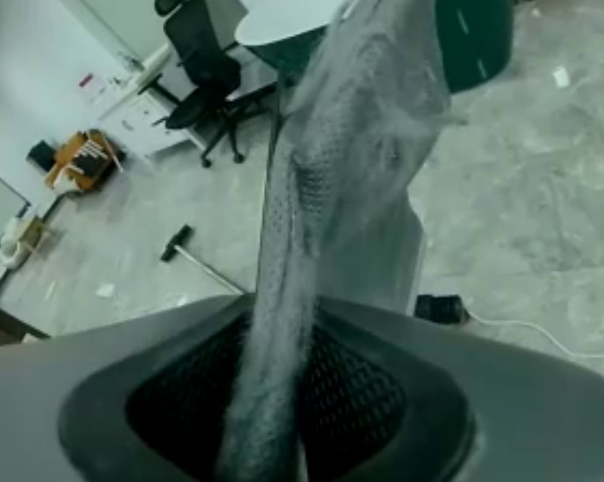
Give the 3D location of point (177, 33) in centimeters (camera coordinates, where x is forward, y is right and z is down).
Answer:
(189.4, -89.4, -144.3)

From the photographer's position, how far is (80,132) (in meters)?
3.74

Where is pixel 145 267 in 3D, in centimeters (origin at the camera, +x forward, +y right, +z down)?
(201.0, -99.2, 20.9)

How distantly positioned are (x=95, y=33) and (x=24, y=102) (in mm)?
2835

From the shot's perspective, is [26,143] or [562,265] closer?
[562,265]

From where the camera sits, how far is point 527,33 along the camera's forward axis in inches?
45.21

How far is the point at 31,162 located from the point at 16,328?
4274mm

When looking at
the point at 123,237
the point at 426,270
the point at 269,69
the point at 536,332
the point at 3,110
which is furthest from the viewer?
the point at 3,110

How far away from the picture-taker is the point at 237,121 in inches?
84.68

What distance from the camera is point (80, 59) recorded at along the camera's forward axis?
8.413ft

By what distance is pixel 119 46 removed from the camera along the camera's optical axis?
2465mm

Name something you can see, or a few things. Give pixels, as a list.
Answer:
- bag [340, 153]

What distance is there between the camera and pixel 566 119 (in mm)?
910

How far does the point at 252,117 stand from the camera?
2.26 metres

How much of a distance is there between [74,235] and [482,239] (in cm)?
401.4

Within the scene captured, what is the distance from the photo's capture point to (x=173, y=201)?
7.648 ft

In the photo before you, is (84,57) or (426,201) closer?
(426,201)

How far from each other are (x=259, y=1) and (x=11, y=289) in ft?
16.73
